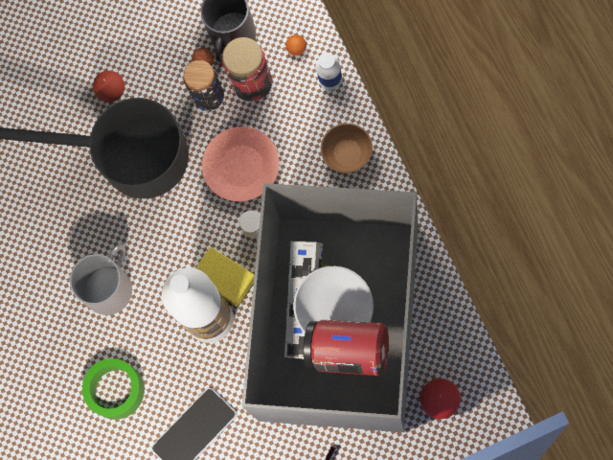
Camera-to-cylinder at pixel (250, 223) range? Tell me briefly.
Around 253 centimeters.
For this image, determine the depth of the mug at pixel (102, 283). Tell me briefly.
Its depth is about 256 centimeters.
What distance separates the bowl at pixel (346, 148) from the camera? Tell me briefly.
259 centimeters, roughly.
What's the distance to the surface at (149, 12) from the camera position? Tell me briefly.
The depth is 269 centimeters.
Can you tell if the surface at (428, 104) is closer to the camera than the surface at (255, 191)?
no
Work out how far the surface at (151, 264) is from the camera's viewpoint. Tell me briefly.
That's 257 centimeters.
